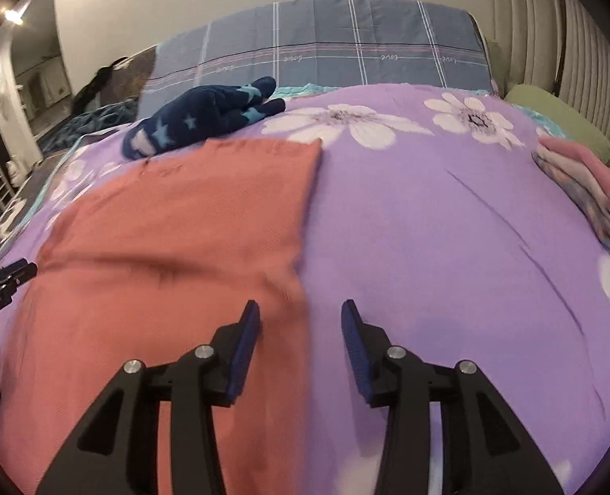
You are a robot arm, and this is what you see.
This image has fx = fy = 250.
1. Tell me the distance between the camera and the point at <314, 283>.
145 mm
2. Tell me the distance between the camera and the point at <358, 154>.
224 mm
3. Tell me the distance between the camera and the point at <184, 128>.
310 mm
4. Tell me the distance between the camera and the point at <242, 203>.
205 mm
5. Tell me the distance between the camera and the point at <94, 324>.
139 mm
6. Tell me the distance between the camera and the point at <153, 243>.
194 mm
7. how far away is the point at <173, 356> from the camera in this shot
124 mm
